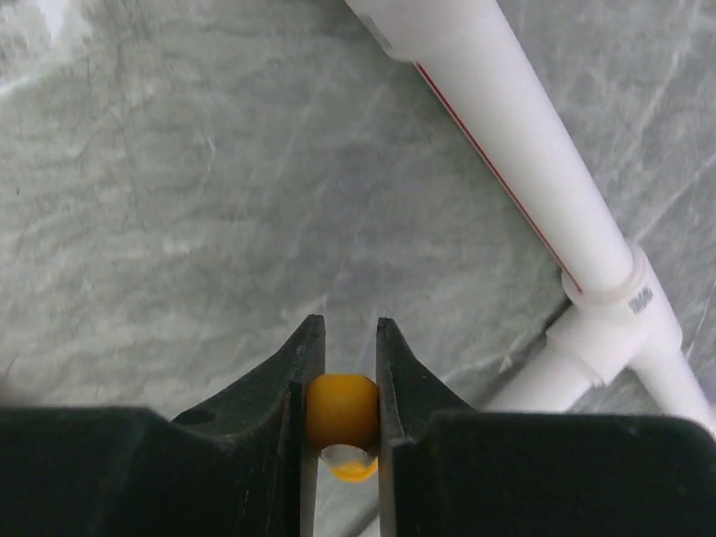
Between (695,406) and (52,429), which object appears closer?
(52,429)

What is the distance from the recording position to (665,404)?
26.4 cm

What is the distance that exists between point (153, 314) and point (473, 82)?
111mm

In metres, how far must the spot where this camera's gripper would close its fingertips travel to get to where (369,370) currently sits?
0.046

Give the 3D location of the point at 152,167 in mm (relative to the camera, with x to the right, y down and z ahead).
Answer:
(-53, -26, 126)

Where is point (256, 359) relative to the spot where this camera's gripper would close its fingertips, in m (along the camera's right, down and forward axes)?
(-0.032, 0.013, 0.017)

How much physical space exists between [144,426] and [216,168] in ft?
0.346

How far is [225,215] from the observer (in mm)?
140

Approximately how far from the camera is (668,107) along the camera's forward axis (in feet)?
0.639

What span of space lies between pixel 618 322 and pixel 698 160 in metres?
0.093

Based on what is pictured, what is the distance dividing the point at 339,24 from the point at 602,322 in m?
0.152

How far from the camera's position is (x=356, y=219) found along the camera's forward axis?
15.8 cm

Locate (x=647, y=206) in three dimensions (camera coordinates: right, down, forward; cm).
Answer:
(13.2, -2.8, 21.7)

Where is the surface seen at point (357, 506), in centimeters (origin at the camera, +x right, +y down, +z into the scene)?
(0.0, 11.0, 22.5)

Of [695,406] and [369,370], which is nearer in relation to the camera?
[369,370]

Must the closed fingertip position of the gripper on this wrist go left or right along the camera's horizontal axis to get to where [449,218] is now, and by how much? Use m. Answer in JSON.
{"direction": "right", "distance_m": 0.035}

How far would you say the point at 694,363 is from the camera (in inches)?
12.22

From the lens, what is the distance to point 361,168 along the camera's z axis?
0.151 metres

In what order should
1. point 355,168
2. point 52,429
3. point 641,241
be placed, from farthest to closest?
point 641,241, point 355,168, point 52,429

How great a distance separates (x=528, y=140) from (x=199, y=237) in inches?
3.83

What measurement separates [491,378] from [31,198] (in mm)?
188

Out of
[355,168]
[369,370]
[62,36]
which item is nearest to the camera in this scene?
[62,36]

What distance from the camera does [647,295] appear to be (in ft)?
0.615

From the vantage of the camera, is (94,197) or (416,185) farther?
(416,185)

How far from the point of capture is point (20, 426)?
0.112 ft

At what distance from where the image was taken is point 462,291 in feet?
0.629

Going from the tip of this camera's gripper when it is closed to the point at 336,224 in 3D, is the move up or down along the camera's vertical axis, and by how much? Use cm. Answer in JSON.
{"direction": "up", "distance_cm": 3.2}
